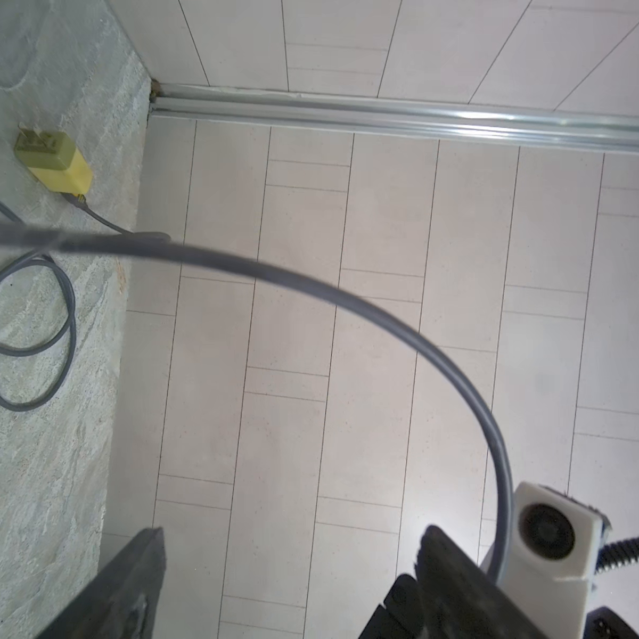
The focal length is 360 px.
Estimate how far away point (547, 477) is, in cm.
52.8
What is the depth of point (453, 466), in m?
0.534
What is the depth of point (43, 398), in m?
0.346
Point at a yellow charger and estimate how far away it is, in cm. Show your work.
Location: (47, 152)
Edges: (36, 177), (74, 142)
Apparent size = sqrt((74 - 36)**2 + (177 - 142)**2) = 52 px
True size ~ 4.4 cm
Depth = focal length * true size / apparent size = 360 * 4.4 / 52 = 30.5 cm
